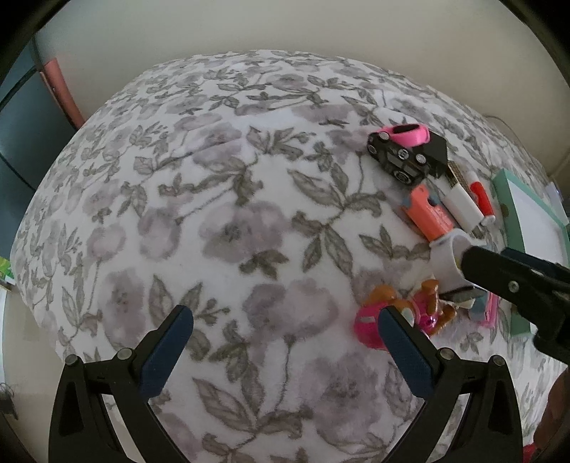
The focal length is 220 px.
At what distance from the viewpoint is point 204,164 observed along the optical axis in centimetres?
21.1

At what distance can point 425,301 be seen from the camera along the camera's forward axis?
121 millimetres

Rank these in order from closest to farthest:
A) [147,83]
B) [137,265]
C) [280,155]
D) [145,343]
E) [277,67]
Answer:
[145,343]
[137,265]
[280,155]
[277,67]
[147,83]

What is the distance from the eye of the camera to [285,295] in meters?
0.158

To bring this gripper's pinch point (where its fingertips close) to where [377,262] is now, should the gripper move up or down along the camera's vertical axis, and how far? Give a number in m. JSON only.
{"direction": "up", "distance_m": 0.020}

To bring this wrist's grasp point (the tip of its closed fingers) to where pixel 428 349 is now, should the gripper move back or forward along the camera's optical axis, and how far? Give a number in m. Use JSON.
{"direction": "back", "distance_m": 0.066}

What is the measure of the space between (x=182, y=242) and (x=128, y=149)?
205 millimetres

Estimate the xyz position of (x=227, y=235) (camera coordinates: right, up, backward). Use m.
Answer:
(-0.047, 0.008, -0.178)

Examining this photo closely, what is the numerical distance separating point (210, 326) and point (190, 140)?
0.696ft

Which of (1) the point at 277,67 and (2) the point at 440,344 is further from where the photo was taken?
(1) the point at 277,67

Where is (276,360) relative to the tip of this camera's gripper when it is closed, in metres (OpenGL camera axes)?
(-0.005, -0.047, -0.009)

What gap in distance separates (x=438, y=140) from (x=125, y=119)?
0.503m

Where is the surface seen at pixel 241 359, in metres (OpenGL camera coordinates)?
(-0.030, -0.082, -0.140)

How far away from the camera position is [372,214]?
18.5cm

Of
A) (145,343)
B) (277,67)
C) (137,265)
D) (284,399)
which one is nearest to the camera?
(145,343)

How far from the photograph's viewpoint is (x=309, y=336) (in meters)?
0.146

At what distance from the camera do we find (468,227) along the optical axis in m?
0.148

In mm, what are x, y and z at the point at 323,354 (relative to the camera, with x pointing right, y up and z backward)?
(28, -78, -140)

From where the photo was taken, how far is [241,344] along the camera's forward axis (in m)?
0.145

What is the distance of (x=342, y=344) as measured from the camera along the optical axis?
143 millimetres

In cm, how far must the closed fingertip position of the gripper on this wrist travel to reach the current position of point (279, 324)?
3.0

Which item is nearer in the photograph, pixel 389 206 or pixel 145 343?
pixel 145 343

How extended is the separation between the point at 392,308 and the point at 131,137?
386 millimetres

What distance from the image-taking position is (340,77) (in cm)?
29.6

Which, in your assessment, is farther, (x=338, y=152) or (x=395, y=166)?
(x=338, y=152)

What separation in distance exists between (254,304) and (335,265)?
2.70 inches

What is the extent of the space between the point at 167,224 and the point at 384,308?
189 mm
